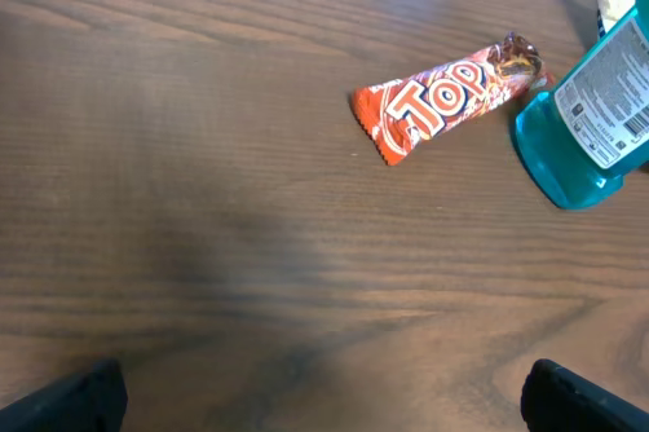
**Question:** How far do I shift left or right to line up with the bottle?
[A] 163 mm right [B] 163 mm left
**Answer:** A

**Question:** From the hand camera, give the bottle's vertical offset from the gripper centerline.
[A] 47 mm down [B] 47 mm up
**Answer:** B

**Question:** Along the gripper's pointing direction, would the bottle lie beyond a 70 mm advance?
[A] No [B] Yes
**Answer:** B

